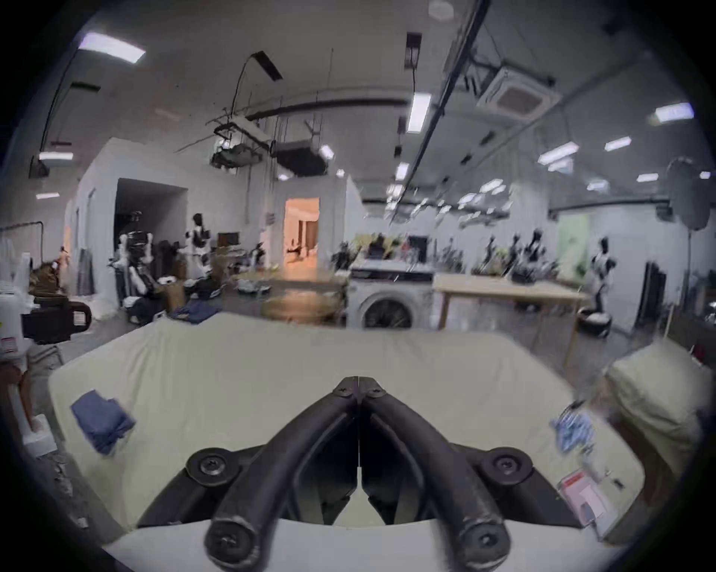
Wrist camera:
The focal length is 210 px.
**Question:** Which has the larger depth value, the spot at (173, 294) or the spot at (403, 174)?
A. the spot at (173, 294)
B. the spot at (403, 174)
**Answer:** B

**Question:** Which has the larger depth value, the spot at (517, 340) or the spot at (454, 394)?
A. the spot at (517, 340)
B. the spot at (454, 394)
**Answer:** A

**Question:** Which has the larger depth value, the spot at (266, 312) or the spot at (270, 152)?
A. the spot at (270, 152)
B. the spot at (266, 312)
**Answer:** A

**Question:** i need the depth for the spot at (431, 275)
A. 0.45 m
B. 0.26 m
C. 0.79 m
D. 1.38 m
**Answer:** D

**Question:** What is the distance between the spot at (173, 294) and the spot at (266, 312), measured point to point?
A. 0.47 m
B. 0.97 m
C. 1.98 m
D. 0.23 m
**Answer:** C

**Question:** In three-dimensional space, how far apart are the spot at (517, 340) and the spot at (403, 174)?
A. 12.35 m
B. 6.30 m
C. 8.82 m
D. 4.50 m
**Answer:** B

